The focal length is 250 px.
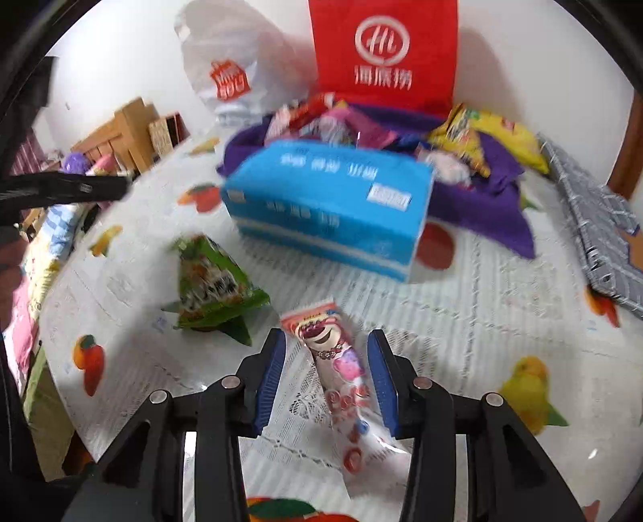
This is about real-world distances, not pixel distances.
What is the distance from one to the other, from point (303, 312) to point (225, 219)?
0.462ft

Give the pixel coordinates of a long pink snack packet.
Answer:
(336, 361)

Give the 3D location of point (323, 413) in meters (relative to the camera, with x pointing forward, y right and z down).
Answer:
(0.127, -0.002, 0.081)

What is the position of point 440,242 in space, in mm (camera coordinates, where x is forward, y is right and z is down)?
(198, 99, -26)

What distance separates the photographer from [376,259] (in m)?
0.17

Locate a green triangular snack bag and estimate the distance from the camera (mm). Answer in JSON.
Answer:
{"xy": [213, 285], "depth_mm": 148}

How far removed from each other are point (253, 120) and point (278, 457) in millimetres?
528

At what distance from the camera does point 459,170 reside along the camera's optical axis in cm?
21.3

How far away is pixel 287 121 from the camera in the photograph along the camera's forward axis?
10.43 inches

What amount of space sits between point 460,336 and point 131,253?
1.103 ft

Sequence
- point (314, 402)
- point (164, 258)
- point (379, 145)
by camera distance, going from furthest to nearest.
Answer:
point (379, 145) > point (164, 258) > point (314, 402)

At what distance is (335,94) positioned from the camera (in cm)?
34.8

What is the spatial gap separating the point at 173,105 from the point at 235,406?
0.94 m

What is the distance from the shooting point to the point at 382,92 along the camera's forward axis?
0.31 m

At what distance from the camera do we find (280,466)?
0.359ft

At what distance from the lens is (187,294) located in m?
0.15

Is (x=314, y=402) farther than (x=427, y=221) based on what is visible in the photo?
No

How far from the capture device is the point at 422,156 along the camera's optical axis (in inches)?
9.24

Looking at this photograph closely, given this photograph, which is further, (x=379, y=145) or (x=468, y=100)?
(x=468, y=100)
